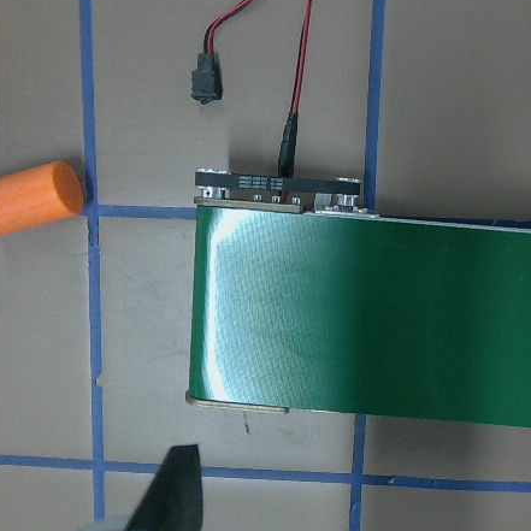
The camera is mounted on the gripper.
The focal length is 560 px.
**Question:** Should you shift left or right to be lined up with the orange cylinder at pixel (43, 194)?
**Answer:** left

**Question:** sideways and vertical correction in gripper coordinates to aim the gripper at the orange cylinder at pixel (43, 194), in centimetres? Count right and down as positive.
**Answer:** (-23.6, -7.2)

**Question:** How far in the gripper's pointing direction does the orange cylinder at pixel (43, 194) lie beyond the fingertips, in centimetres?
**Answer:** 28.9

